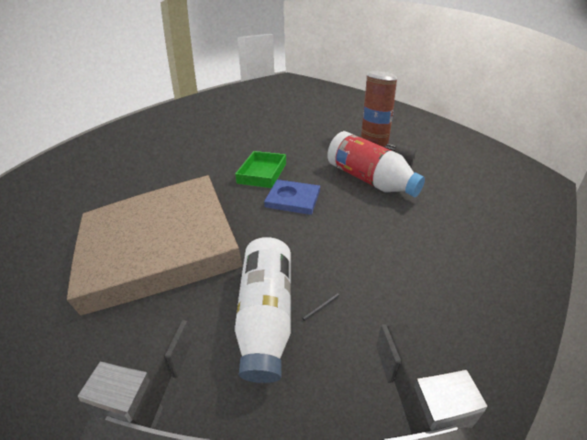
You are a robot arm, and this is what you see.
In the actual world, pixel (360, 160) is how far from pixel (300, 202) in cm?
10 cm
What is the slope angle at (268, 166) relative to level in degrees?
1°
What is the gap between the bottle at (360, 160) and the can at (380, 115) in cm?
6 cm
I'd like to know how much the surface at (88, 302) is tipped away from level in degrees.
90°
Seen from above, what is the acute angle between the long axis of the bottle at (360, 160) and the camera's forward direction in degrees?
41°
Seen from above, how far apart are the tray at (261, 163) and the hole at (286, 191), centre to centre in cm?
8 cm
